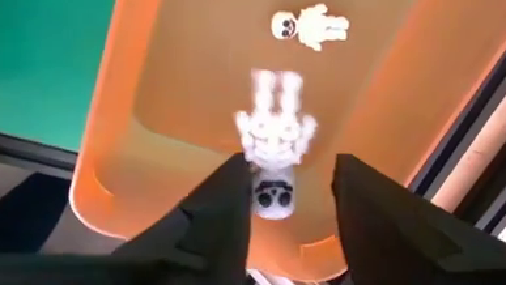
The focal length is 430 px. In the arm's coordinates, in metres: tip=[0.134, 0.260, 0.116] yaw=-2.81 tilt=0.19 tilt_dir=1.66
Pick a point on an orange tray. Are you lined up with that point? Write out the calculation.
Orange tray: at (487, 17)
Going straight down, the gripper lands at: (284, 20)
Offset right in the picture ≈ 0.073 m
Offset up in the picture ≈ 0.018 m
Picture right, in the arm's axes = (cos(yaw), sin(yaw)) = (cos(-2.81), sin(-2.81)) = (-0.946, -0.326)
Picture up, in the arm's axes = (-sin(yaw), cos(yaw)) = (0.326, -0.946)
Move = offset right × picture right + offset up × picture up = 0.073 × (-0.946, -0.326) + 0.018 × (0.326, -0.946) = (-0.063, -0.041) m
Target = tip + move = (0.134, 0.260) + (-0.063, -0.041) = (0.071, 0.219) m
Length of the move = √((-0.063)² + (-0.041)²) = 0.075 m
Lined up (within 0.02 m)? 0.075 ≥ 0.02, so no
